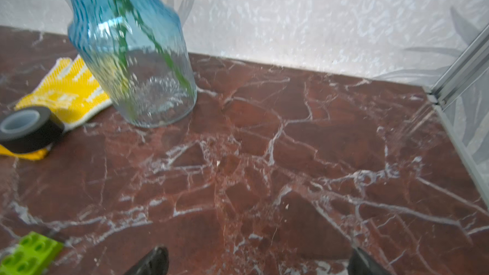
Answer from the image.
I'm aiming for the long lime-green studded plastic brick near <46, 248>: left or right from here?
left
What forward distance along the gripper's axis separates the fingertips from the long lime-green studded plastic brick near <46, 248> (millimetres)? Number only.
54
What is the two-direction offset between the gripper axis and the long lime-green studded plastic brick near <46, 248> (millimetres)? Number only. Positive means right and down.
-202, 71
